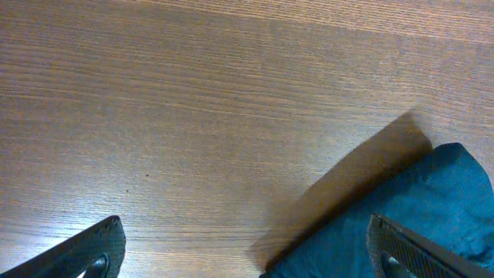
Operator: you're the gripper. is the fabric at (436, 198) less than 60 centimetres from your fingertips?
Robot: yes
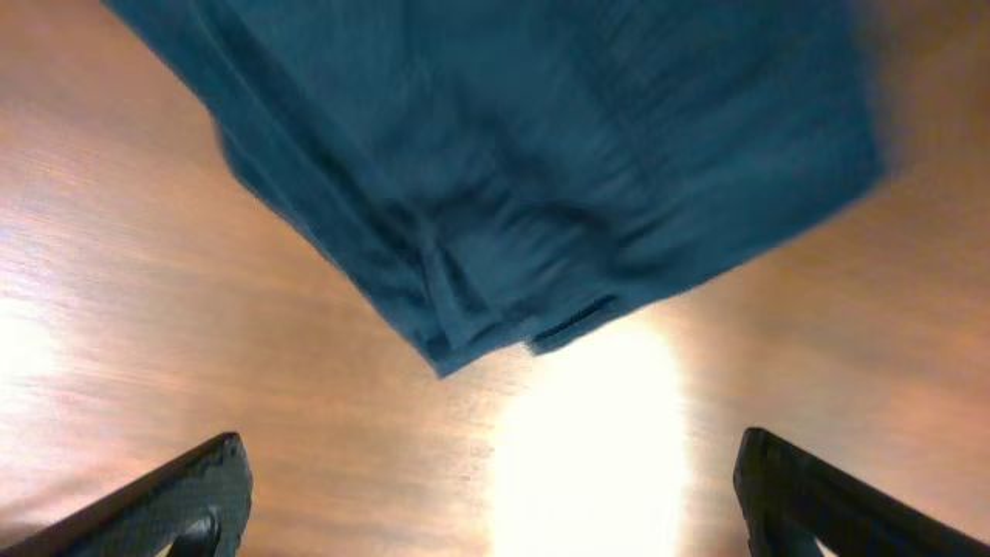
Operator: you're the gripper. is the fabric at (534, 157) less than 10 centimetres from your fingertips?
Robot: no
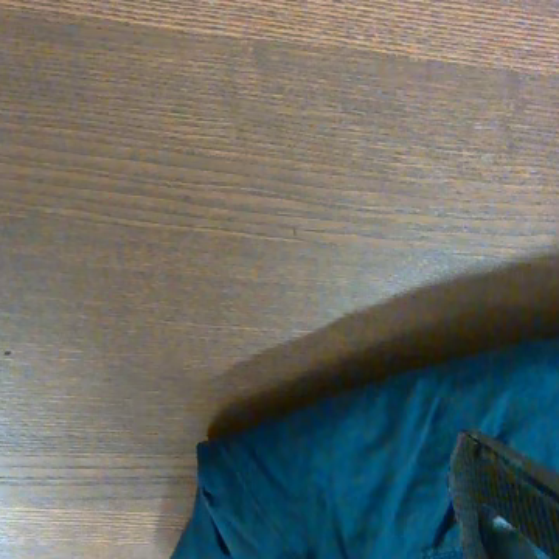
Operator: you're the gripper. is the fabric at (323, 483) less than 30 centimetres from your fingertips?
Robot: yes
